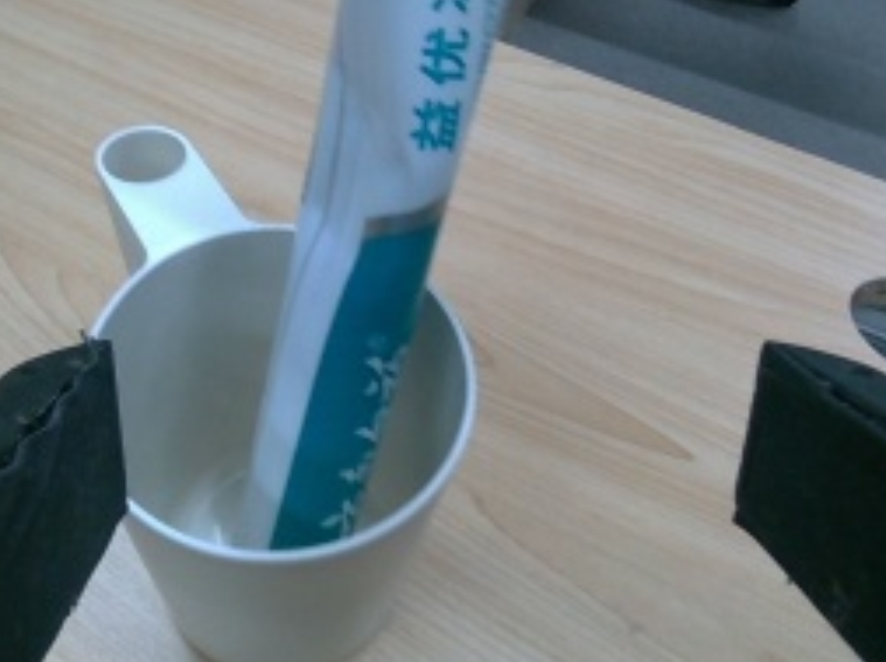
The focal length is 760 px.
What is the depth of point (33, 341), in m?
0.261
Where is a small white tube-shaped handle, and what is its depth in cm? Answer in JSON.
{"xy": [173, 208], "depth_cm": 16.7}
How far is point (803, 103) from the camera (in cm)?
141.3
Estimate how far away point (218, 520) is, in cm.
22.6
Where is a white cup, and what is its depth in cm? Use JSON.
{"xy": [278, 611], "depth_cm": 14.5}
